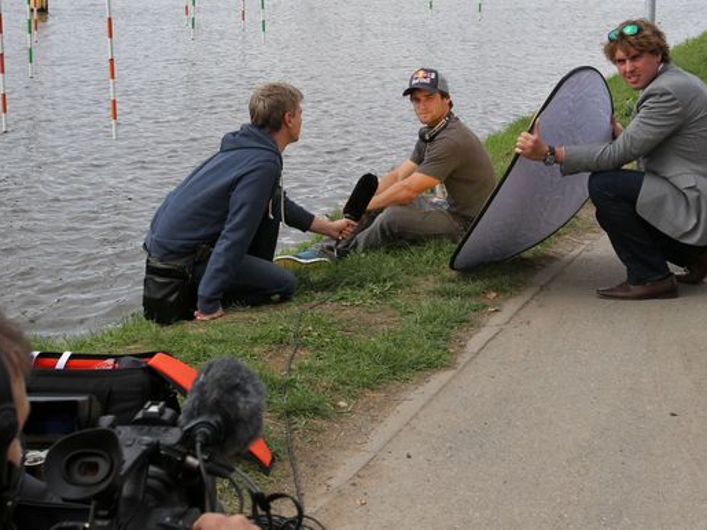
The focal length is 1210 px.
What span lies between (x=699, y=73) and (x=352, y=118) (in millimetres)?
5216

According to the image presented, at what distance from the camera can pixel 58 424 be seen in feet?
9.56

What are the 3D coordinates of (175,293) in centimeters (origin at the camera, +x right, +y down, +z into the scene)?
(-104, 16, 704)

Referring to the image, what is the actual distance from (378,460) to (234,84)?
57.7 feet

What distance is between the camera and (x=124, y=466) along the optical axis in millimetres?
2226

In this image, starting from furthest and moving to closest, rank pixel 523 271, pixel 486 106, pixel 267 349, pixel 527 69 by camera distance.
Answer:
pixel 527 69, pixel 486 106, pixel 523 271, pixel 267 349

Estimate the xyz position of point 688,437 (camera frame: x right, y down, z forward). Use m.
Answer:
(1.29, 0.66, 4.72)

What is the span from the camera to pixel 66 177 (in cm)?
1434

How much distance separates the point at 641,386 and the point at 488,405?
0.70 m

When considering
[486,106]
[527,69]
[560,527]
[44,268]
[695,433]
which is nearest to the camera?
[560,527]

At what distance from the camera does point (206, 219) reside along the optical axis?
22.8 ft

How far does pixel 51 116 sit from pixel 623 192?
1323 centimetres

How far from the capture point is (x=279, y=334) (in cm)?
598

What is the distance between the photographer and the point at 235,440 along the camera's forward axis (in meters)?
2.46

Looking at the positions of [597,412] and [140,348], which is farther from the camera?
[140,348]

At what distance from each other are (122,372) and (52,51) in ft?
75.5

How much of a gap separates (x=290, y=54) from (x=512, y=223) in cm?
1944

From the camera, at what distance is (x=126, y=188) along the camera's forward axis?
1379cm

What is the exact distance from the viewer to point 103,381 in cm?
383

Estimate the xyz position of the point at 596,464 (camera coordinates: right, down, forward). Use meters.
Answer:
(0.89, 0.74, 4.49)

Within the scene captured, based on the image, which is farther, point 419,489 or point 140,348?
point 140,348

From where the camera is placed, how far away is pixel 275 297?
7.04m
